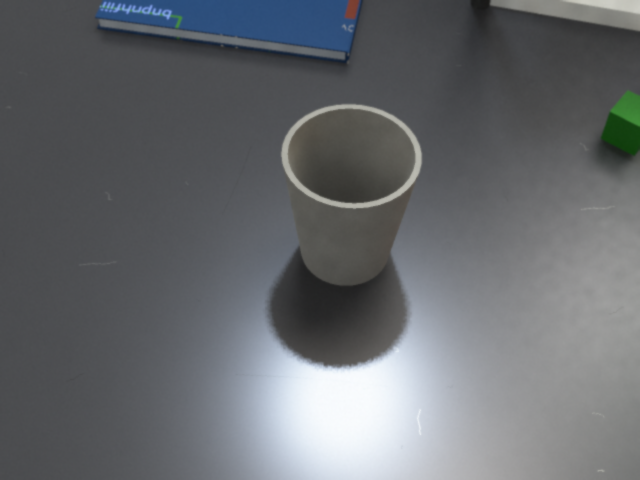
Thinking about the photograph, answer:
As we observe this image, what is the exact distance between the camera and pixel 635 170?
1.968ft

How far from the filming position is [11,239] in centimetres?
55.8

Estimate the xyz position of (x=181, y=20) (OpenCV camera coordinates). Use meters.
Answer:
(-0.089, -0.141, 0.656)

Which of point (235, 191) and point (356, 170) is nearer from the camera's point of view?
point (356, 170)

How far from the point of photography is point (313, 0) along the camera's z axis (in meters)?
0.672

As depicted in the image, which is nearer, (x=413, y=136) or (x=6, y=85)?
(x=413, y=136)

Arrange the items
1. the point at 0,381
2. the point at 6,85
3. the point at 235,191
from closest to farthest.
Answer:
the point at 0,381
the point at 235,191
the point at 6,85

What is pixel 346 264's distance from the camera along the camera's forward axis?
52.4 centimetres

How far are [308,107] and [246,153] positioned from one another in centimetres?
5.3

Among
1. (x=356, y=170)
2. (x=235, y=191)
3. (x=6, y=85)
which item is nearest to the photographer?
(x=356, y=170)

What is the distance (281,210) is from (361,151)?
0.066 metres

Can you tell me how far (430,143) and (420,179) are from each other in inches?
1.16

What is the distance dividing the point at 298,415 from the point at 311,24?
275 mm

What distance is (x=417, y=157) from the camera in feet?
1.632

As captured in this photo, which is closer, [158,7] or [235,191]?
[235,191]

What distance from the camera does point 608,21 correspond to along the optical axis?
2.218 feet

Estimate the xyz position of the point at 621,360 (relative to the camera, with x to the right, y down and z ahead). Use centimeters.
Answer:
(15.3, 6.1, 52.0)

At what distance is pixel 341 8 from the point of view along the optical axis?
66.7 centimetres

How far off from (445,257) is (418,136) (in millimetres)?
91

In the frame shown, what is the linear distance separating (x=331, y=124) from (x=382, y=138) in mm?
27

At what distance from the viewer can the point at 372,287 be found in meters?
0.544

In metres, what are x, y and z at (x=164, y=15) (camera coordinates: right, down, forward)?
(-0.100, -0.145, 0.659)

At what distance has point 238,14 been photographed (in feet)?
2.170
